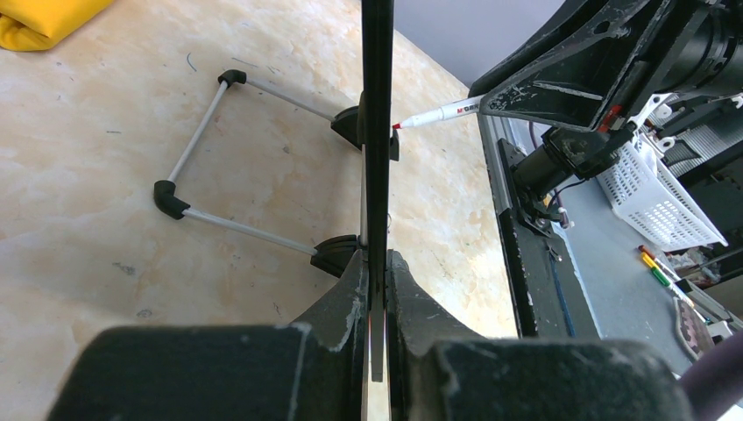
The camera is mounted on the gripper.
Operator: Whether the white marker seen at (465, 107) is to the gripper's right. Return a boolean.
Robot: true
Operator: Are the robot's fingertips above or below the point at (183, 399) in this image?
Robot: above
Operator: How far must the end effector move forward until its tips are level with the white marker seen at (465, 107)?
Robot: 13.1cm
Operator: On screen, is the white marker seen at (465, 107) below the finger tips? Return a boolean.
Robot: false
